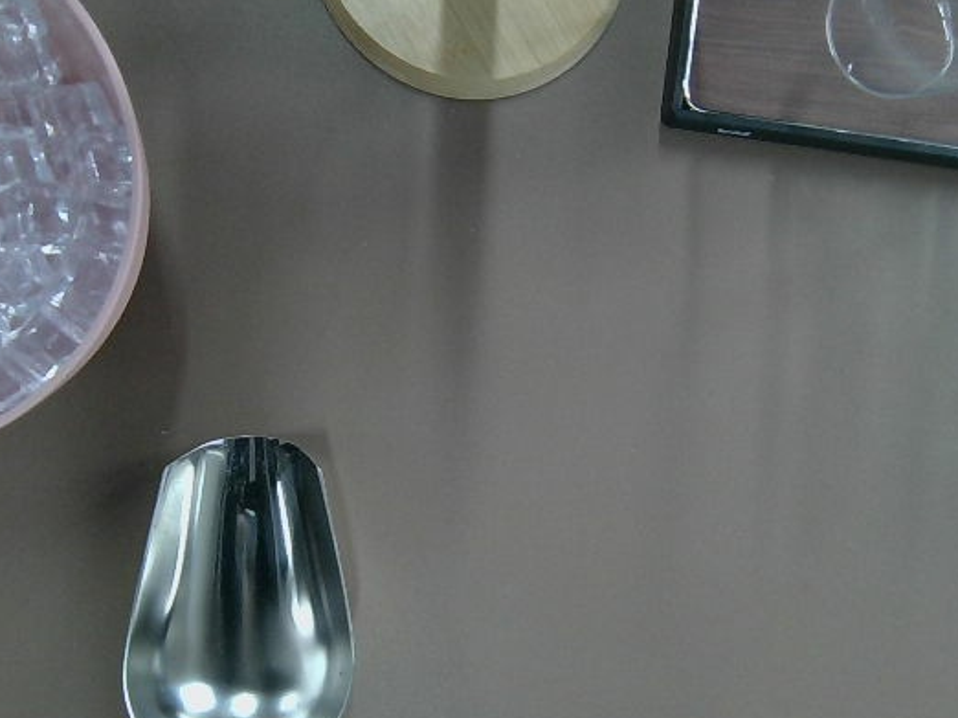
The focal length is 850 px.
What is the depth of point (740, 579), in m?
0.421
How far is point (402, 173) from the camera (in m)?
0.396
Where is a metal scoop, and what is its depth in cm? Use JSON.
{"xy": [237, 605], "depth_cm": 37.1}
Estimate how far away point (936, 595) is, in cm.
43.1
